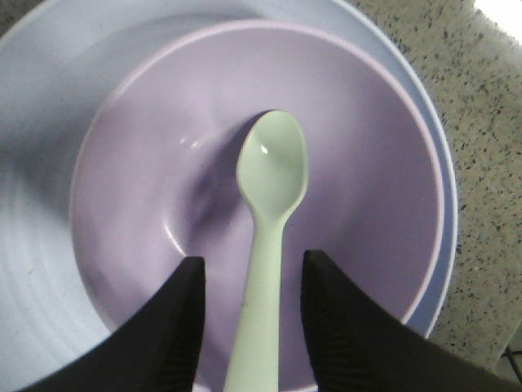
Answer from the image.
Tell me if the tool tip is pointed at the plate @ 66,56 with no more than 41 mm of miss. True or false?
False

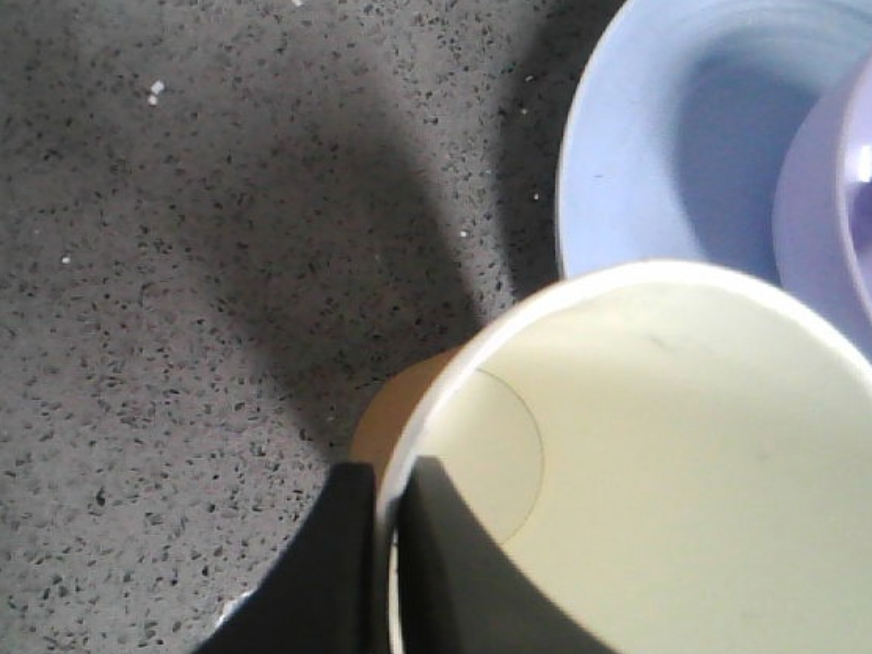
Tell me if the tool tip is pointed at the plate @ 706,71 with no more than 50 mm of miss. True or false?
False

